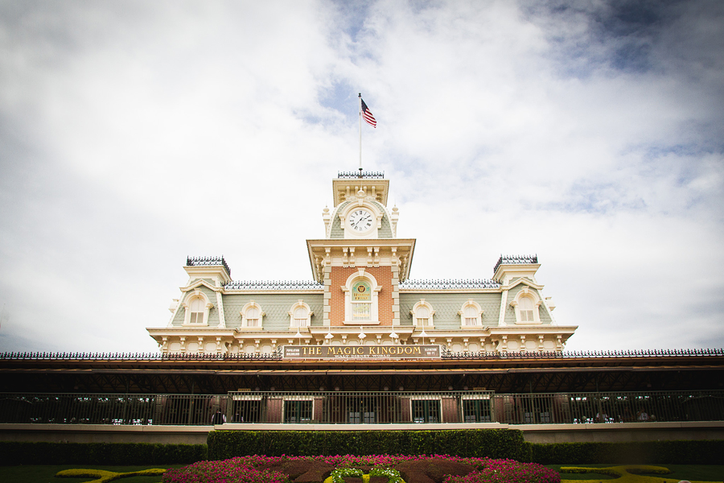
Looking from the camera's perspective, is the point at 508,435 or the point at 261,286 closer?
the point at 508,435

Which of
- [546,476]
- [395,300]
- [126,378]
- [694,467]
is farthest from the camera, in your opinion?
[395,300]

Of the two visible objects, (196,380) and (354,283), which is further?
(354,283)

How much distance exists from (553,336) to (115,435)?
25459 millimetres

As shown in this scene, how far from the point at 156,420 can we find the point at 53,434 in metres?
4.01

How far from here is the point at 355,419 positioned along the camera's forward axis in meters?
22.8

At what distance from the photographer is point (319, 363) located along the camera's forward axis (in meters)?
20.4

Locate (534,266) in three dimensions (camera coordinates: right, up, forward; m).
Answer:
(12.46, -1.83, 33.62)

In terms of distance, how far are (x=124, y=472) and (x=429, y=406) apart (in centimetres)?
1304

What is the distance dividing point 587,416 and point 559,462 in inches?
169

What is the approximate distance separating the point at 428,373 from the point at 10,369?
17.8 metres

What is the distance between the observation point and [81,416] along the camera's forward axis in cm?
1966

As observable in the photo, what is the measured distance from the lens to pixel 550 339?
30.7 m

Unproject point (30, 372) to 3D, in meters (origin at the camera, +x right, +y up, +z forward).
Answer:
(-14.34, -5.66, 20.17)

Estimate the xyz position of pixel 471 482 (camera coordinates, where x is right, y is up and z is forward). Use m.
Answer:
(3.05, -6.73, 13.02)

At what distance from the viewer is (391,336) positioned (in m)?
27.9

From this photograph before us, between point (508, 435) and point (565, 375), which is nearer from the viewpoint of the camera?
point (508, 435)

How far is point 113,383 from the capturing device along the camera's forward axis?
77.0ft

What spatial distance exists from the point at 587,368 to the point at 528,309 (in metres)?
12.4

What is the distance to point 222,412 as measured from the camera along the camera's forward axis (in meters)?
21.6

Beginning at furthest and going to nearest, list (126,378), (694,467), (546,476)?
(126,378), (694,467), (546,476)

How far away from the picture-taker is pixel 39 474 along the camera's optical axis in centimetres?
1559

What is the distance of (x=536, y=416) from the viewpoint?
24.3 metres
